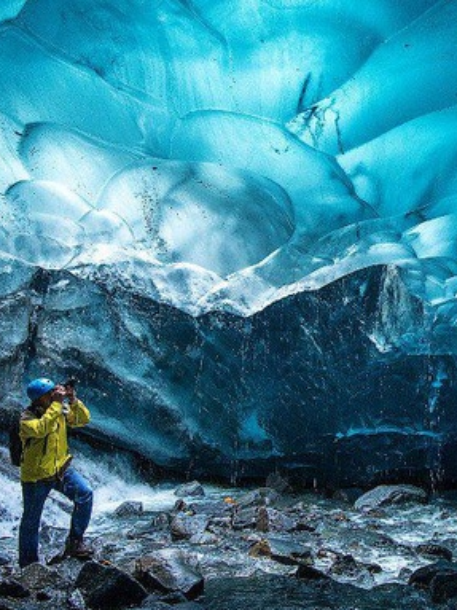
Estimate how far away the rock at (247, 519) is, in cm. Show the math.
Edges: (230, 518), (260, 518)
Actual size ≈ 38.3 cm
Size in the image = 260 - 230 = 30 px
Focal length ≈ 620 px
Distance = focal length × actual size / size in the image = 620 × 38.3 / 30 = 791.5 cm
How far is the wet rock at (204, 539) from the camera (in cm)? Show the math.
Edges: (189, 539), (219, 539)
Actual size ≈ 33.2 cm
Size in the image = 219 - 189 = 30 px
Distance = focal length × actual size / size in the image = 620 × 33.2 / 30 = 686.1 cm
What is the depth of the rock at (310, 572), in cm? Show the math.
Edges: (294, 573), (329, 577)
Actual size ≈ 30.2 cm
Size in the image = √((329 - 294)² + (577 - 573)²) = 35 px
Distance = focal length × actual size / size in the image = 620 × 30.2 / 35 = 535.0 cm
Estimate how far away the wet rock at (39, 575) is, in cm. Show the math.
Edges: (17, 581), (58, 572)
Actual size ≈ 31.8 cm
Size in the image = √((58 - 17)² + (581 - 572)²) = 42 px
Distance = focal length × actual size / size in the image = 620 × 31.8 / 42 = 469.4 cm
